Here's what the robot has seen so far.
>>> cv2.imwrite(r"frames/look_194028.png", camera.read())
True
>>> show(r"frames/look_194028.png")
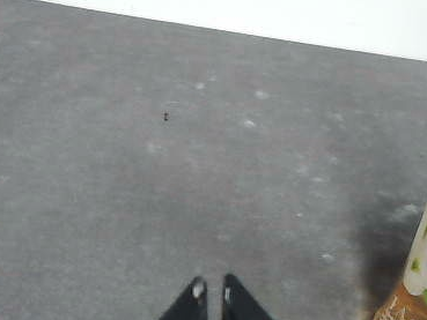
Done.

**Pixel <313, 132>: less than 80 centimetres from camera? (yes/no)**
Yes

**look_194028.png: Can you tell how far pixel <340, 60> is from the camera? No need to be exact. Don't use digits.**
Sixty-nine centimetres

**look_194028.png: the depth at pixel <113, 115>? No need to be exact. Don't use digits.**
Forty-six centimetres

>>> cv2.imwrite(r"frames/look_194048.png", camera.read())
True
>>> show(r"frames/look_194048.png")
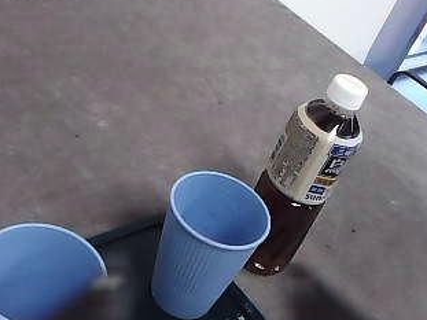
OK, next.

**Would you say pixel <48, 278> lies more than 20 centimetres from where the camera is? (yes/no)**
Yes

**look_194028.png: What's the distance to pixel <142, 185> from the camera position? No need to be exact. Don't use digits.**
Thirty-seven centimetres

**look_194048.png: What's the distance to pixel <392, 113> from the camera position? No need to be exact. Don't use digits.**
One hundred one centimetres

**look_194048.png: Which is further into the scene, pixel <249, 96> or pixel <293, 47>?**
Pixel <293, 47>

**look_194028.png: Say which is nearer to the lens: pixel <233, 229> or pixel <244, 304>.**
Pixel <244, 304>

